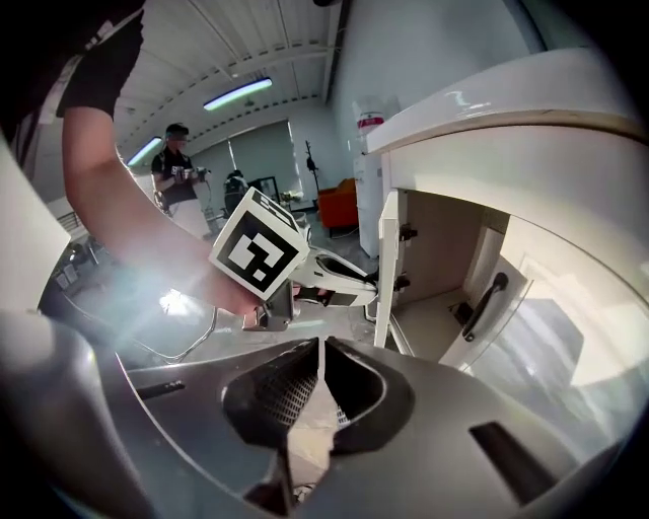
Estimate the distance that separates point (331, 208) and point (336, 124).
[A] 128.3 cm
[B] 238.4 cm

[B]

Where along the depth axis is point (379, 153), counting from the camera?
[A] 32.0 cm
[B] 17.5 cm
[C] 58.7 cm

[A]

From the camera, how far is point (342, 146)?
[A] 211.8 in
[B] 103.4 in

[B]

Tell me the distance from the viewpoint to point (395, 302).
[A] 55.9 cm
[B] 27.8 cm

[A]

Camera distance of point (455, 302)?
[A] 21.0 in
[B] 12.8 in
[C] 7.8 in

[A]

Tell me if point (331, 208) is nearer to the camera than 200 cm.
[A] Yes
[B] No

[A]

